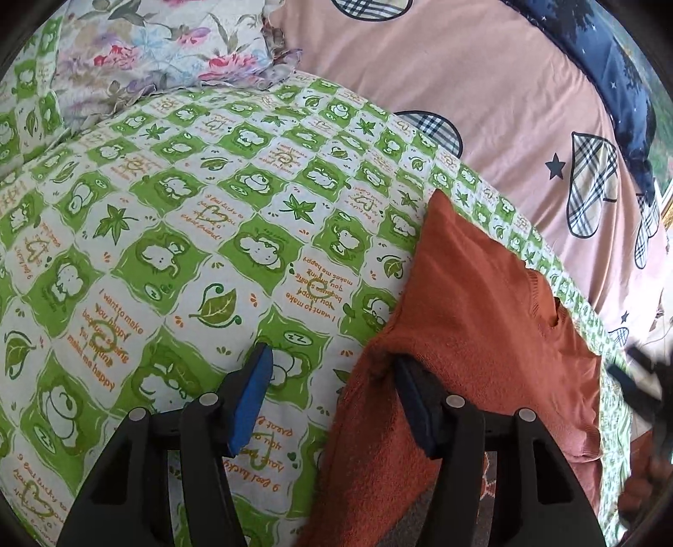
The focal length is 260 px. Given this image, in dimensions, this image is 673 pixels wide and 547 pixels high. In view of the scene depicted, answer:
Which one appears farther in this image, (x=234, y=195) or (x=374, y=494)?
(x=234, y=195)

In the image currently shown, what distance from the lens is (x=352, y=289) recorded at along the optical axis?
0.525 feet

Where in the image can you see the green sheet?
[177,219]

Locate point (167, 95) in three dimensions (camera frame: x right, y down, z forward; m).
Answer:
(-0.188, -0.215, 0.193)

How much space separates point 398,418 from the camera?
0.104 metres

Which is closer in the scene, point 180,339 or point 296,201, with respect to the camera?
point 180,339

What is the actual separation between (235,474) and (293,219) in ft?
0.496

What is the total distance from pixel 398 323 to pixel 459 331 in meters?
0.035

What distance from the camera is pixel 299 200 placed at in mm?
184

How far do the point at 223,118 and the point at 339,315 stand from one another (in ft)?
0.712

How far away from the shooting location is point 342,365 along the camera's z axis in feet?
0.417

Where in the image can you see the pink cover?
(484, 76)

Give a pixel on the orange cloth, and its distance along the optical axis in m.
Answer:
(475, 337), 0.131 m

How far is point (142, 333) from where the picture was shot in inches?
3.45

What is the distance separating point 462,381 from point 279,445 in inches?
3.54

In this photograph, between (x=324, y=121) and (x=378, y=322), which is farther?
(x=324, y=121)

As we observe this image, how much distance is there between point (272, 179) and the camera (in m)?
0.186

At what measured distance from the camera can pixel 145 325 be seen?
0.296ft

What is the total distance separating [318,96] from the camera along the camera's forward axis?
27.7cm

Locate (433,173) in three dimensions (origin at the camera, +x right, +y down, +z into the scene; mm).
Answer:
(135, -143, 302)
